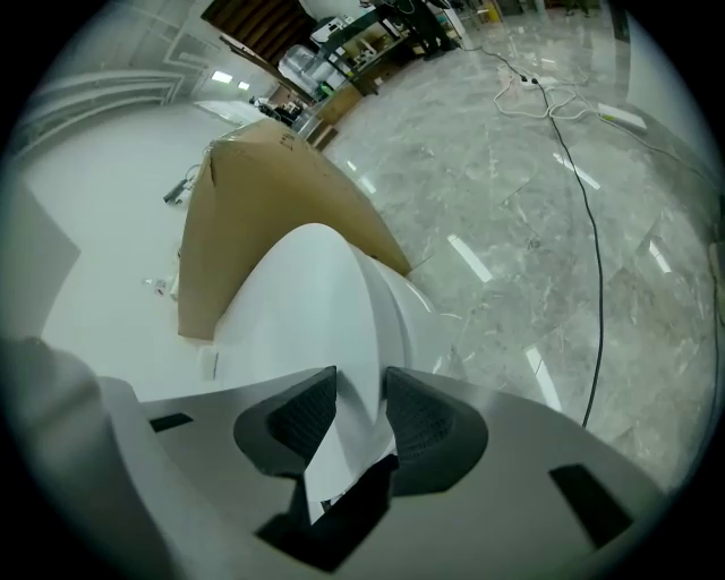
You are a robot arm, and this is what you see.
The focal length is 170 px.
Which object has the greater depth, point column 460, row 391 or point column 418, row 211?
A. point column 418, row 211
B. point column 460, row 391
A. point column 418, row 211

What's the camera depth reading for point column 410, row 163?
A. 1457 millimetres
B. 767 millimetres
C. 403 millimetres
B. 767 millimetres

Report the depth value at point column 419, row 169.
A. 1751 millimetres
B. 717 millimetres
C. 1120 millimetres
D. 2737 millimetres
B. 717 millimetres

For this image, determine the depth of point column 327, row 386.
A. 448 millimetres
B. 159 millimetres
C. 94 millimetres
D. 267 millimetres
C. 94 millimetres

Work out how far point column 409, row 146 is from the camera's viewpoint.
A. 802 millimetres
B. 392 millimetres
A. 802 millimetres

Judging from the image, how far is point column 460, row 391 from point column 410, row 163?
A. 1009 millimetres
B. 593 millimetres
A. 1009 millimetres

